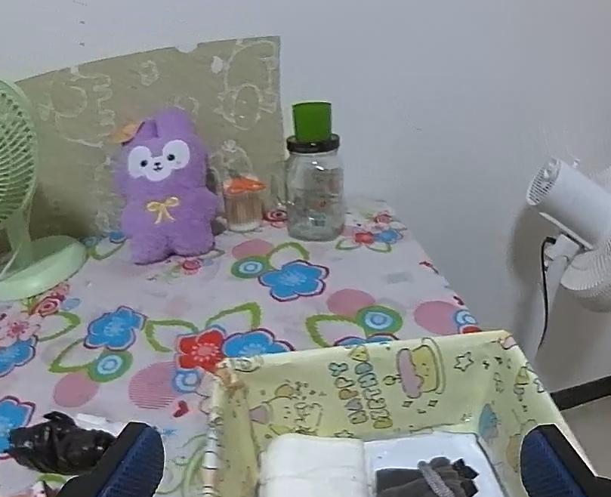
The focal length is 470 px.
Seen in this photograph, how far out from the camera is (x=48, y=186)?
700 millimetres

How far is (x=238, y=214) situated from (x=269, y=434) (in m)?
0.431

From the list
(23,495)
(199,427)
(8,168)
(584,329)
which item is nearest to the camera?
(23,495)

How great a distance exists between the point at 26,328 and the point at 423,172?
2.190ft

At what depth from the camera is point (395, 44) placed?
0.688 meters

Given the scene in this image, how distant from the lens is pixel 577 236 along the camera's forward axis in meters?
0.693

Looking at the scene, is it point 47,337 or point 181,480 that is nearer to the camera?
point 181,480

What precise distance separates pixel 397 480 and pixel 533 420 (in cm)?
9.2

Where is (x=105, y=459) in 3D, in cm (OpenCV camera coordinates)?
(-4.6, 4.6, 9.0)

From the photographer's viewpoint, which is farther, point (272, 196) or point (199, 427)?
point (272, 196)

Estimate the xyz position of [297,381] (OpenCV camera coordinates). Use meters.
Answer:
(-0.006, 0.084, 0.290)

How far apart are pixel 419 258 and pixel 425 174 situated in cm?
25.1

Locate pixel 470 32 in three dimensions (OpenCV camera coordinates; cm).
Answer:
(26.7, -37.1, 68.9)

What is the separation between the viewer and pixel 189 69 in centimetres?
66.4

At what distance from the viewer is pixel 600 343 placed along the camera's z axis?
3.509 ft

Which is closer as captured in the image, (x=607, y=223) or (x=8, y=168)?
(x=8, y=168)

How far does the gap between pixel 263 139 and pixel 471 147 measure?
363 mm

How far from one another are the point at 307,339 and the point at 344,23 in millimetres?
492

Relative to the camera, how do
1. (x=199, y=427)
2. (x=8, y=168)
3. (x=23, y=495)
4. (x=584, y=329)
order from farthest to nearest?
(x=584, y=329) > (x=8, y=168) > (x=199, y=427) > (x=23, y=495)

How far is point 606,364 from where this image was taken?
43.90 inches

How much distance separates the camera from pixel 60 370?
432mm

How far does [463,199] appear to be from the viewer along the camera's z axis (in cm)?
82.3

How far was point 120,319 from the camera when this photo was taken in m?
0.512
